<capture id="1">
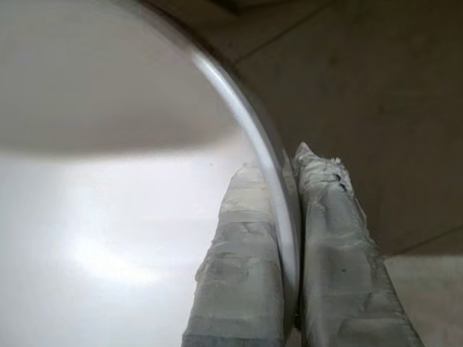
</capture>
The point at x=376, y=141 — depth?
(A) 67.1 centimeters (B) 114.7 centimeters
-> A
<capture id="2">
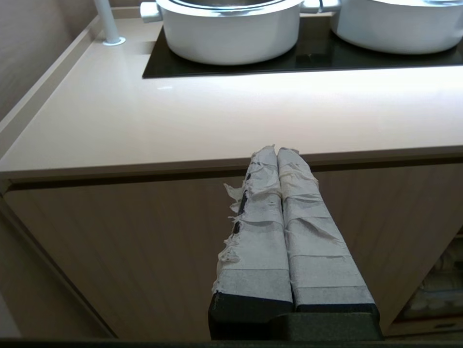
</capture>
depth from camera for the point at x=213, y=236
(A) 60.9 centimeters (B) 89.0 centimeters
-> A
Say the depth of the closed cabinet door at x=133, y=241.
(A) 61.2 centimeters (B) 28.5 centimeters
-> A
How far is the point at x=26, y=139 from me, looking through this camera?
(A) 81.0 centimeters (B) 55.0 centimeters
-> B
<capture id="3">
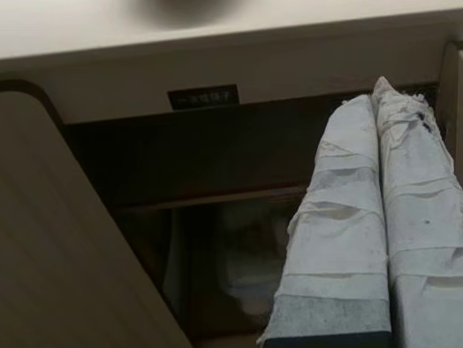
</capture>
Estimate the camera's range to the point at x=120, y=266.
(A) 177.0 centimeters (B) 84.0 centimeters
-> B
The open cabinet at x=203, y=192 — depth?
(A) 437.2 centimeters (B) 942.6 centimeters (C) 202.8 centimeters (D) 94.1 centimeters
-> D
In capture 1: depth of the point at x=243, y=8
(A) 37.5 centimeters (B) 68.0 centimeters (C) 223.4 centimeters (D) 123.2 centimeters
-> B
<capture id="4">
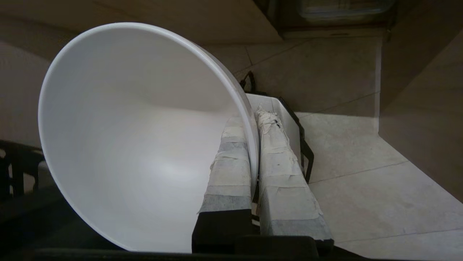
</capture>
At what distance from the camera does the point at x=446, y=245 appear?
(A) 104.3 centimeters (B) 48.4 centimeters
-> A
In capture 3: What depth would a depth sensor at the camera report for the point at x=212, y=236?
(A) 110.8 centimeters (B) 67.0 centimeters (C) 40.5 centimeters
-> A
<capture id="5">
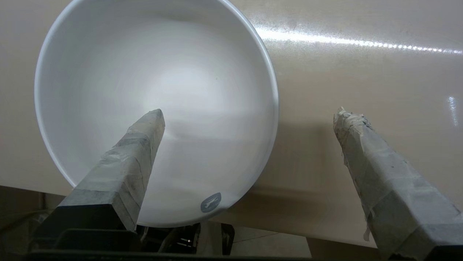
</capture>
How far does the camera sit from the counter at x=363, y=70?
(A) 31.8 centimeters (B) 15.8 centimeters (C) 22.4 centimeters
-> B
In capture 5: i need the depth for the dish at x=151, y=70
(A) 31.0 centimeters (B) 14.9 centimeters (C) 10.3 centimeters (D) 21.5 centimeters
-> B
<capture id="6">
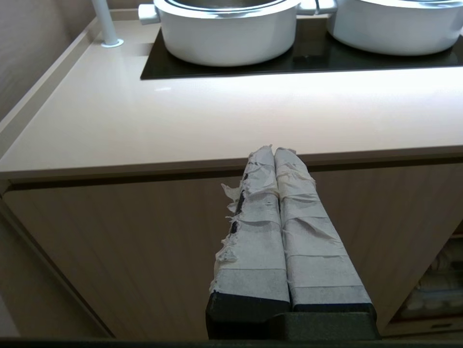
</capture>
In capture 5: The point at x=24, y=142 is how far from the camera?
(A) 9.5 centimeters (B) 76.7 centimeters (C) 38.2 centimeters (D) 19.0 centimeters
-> D
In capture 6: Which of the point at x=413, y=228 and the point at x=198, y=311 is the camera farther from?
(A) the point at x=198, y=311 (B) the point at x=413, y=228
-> A
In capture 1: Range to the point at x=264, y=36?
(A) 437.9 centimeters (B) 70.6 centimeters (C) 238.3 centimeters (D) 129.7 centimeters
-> B
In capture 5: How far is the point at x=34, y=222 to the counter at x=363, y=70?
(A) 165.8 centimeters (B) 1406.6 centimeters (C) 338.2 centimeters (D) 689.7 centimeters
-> A
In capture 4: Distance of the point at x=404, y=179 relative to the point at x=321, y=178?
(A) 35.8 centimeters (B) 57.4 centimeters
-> A
